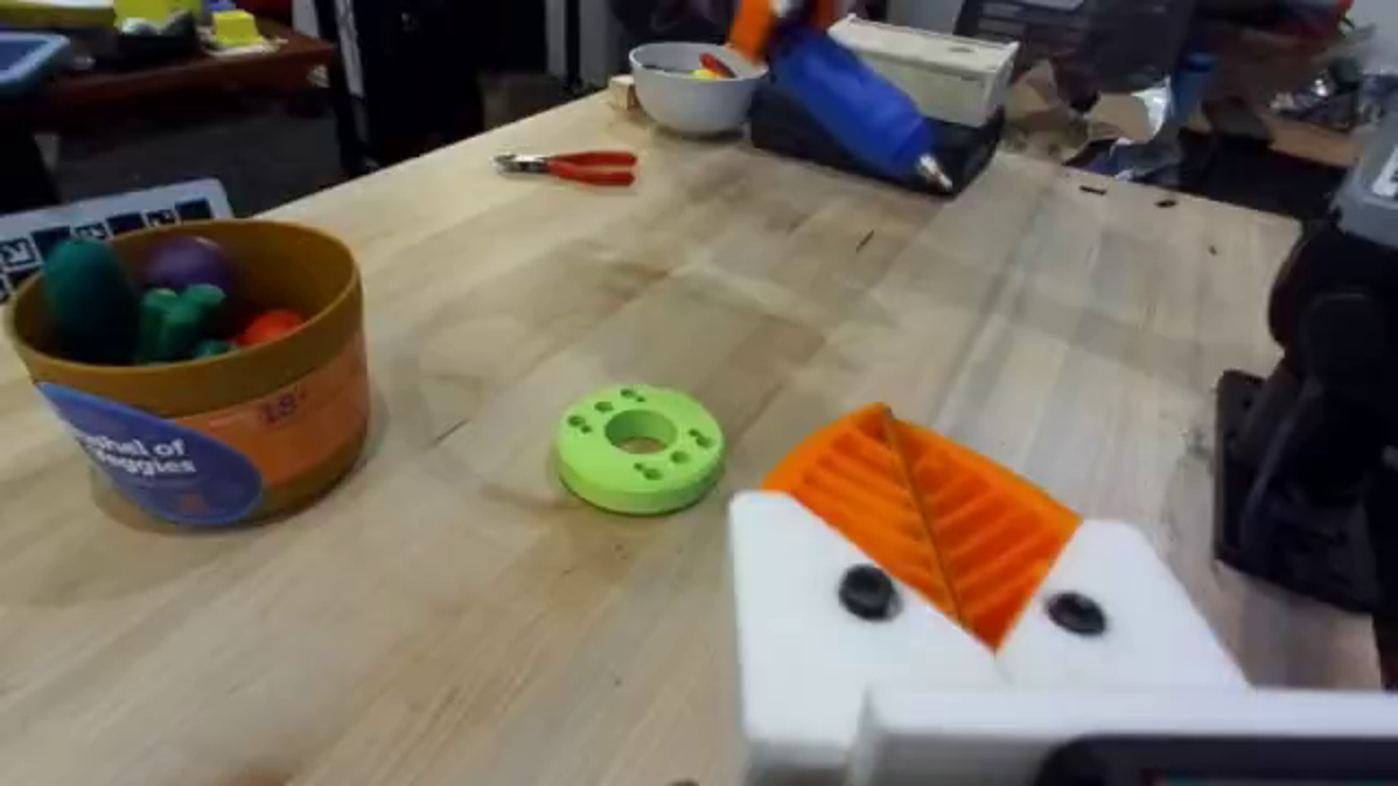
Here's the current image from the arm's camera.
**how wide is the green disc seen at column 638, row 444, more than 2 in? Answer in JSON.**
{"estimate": true}

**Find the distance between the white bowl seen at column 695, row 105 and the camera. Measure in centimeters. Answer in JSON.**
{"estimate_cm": 82.5}

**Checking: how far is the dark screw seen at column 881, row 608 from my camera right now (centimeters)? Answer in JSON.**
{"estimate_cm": 11.0}

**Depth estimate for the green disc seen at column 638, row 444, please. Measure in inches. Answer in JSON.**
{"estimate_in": 17.3}

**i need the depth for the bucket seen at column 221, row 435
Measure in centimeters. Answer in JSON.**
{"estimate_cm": 33.5}

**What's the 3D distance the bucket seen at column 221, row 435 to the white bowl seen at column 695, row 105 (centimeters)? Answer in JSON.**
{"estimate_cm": 61.9}

